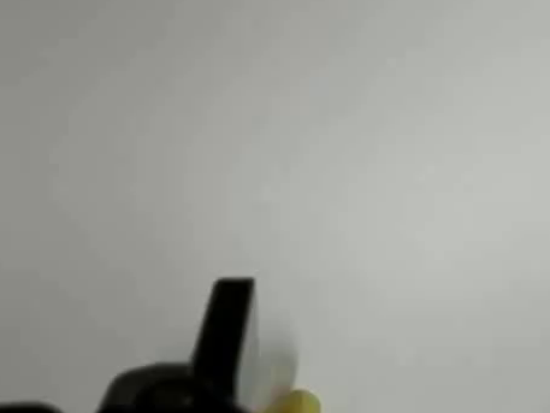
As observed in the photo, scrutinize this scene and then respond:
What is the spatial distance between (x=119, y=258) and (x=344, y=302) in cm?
15.2

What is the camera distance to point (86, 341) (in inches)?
23.30

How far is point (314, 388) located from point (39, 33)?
29.4cm

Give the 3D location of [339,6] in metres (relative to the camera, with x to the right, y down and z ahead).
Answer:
(0.042, -0.126, 0.556)

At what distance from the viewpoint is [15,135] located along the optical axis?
56.0cm

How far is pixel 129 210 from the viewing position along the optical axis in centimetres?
57.5

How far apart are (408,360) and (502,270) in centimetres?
9.1

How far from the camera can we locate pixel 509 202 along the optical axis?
59.2cm

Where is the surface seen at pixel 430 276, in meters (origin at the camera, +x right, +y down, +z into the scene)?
(0.107, 0.048, 0.599)

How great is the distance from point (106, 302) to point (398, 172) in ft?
0.691

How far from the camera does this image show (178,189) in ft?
1.884

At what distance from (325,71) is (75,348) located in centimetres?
24.5

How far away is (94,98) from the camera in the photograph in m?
0.558

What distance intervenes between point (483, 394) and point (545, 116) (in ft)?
0.660

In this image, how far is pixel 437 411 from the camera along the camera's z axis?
62.0cm

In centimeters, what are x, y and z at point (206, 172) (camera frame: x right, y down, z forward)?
(-4.3, -2.2, 57.3)

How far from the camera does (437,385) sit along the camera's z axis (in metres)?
0.617

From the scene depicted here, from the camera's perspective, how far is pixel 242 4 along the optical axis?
0.551 metres
